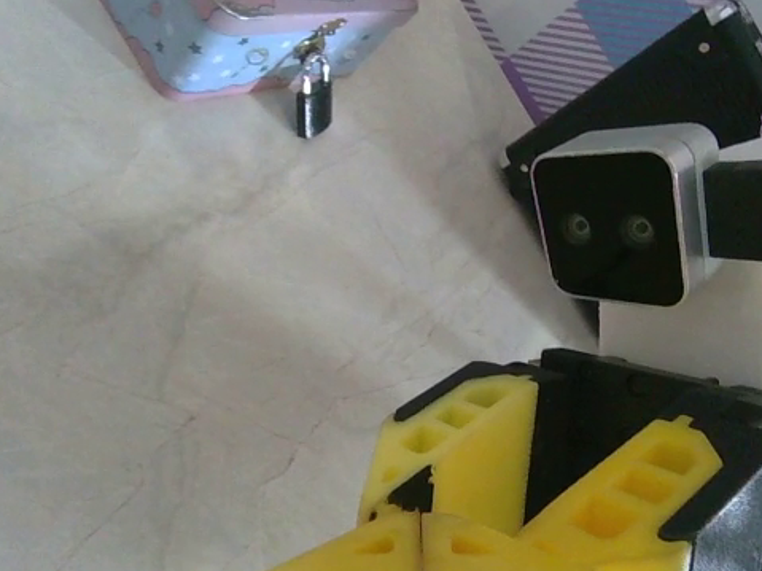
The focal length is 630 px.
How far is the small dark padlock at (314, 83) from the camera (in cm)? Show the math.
Real size ~ 5.2 cm
Opposite edges: (314, 50), (314, 135)
Size in pixels = 135 - 50 = 85 px
Distance from the camera = focal length * real size / size in pixels = 630 * 5.2 / 85 = 38.5 cm
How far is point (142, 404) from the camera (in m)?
0.273
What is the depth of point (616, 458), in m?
0.129
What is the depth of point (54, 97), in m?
0.298
